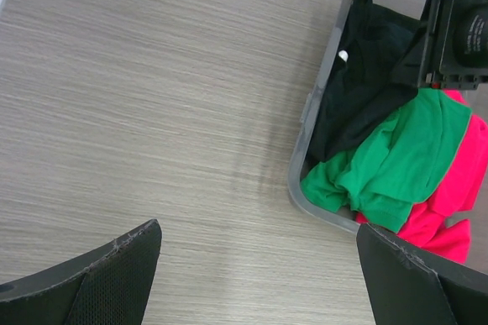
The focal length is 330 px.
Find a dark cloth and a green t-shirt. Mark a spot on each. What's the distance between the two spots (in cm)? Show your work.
Dark cloth: pixel (361, 96), depth ≈ 40.2 cm
Green t-shirt: pixel (400, 164), depth ≈ 38.6 cm
Gap in the image plane ≈ 9.3 cm
Depth gap = 40.2 − 38.6 = 1.6 cm
Total distance = √(gap in the image plane² + depth gap²) = √(9.3² + 1.6²) = 9.4 cm
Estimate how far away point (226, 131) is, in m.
0.423
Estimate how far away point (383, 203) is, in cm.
39.2
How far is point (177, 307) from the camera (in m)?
0.354
